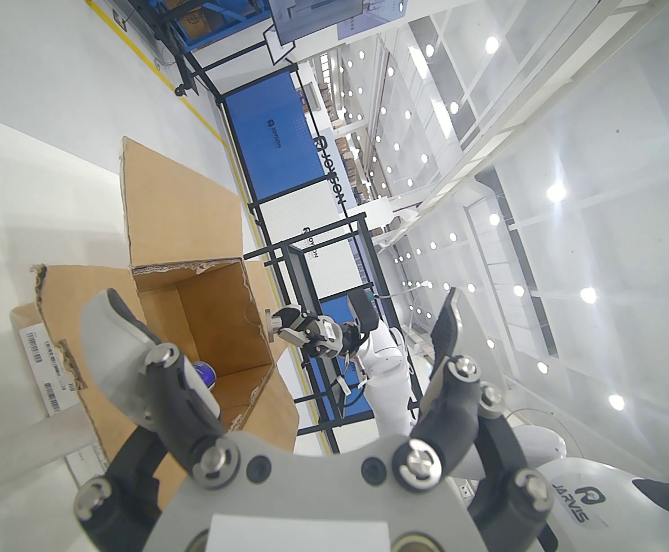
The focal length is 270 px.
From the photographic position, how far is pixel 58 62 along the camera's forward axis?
1075mm

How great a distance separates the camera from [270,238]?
10.954ft

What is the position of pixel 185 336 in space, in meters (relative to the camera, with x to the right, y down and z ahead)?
(-0.296, 0.121, 0.514)

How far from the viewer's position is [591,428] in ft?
13.828

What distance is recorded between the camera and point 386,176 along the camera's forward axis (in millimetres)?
5893

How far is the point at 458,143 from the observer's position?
4712mm

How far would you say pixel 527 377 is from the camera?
515.2 cm

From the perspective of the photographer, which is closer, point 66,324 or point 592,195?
point 66,324

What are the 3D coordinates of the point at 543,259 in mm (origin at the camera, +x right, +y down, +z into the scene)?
(3399, -262, 4465)

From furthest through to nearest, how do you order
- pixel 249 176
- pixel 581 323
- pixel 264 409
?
pixel 581 323, pixel 249 176, pixel 264 409

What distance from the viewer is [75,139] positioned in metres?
1.101

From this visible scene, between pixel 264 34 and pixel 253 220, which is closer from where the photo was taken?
pixel 264 34

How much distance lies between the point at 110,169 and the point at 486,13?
516.6 cm

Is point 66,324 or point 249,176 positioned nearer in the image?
point 66,324

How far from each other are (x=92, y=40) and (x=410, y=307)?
20.493 feet

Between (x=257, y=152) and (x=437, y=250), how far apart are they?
453.2 cm

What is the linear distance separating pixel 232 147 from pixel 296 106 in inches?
37.58

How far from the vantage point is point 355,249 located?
3294 mm

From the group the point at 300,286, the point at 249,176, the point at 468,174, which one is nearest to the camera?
the point at 300,286

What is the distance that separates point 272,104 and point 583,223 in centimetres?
458.7

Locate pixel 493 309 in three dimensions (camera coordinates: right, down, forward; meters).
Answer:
(3.101, 0.653, 5.360)

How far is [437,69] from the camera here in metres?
4.504

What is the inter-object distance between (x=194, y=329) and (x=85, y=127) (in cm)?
140.0
